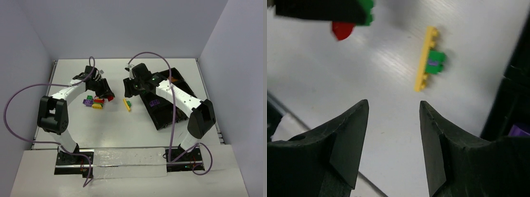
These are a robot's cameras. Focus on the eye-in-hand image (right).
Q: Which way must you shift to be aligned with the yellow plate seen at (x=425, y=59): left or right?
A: Right, as far as I can tell.
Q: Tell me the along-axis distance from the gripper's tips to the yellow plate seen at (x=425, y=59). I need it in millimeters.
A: 115 millimeters more.
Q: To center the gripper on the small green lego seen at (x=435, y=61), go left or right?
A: Right!
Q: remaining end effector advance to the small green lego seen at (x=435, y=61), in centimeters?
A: 11.3 centimeters more.
